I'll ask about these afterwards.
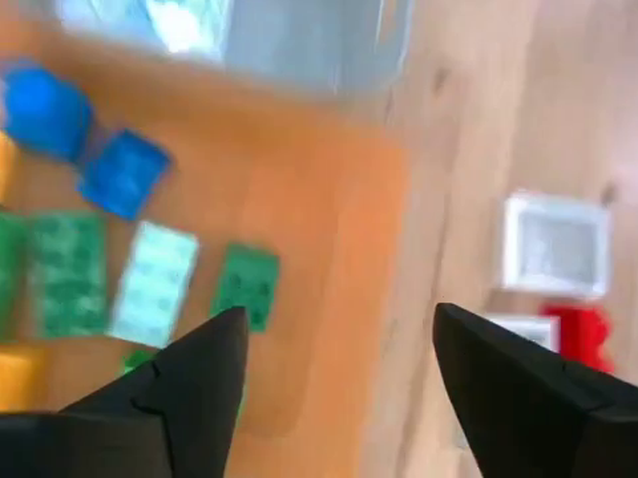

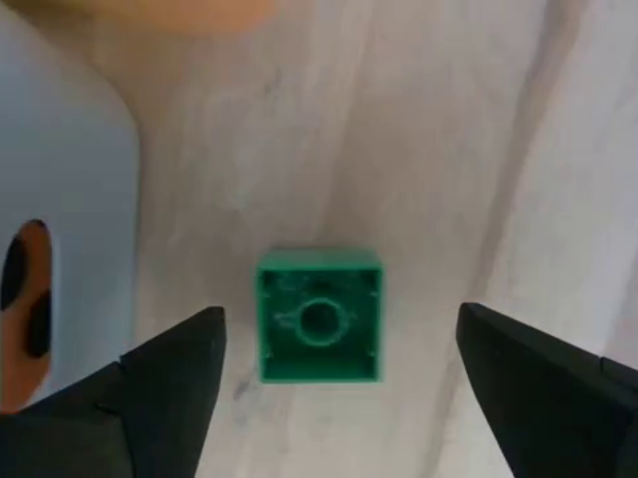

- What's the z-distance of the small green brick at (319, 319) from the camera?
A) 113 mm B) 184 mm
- A
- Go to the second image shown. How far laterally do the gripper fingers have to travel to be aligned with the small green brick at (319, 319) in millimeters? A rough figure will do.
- 5 mm to the left
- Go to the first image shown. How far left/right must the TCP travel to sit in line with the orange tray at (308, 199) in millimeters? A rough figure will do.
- 4 mm to the left
